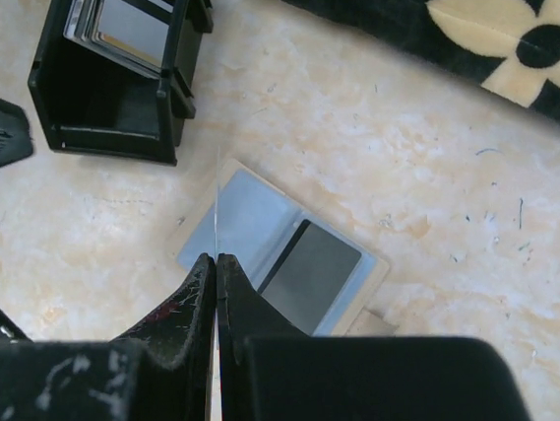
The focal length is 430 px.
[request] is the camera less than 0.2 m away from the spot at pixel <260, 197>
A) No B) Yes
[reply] A
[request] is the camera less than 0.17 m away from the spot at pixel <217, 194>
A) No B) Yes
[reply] A
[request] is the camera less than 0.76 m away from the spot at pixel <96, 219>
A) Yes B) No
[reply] A
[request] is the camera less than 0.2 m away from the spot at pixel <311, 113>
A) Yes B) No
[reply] B
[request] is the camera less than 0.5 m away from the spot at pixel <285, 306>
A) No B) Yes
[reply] B
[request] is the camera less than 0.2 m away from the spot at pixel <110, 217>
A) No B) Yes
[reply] A
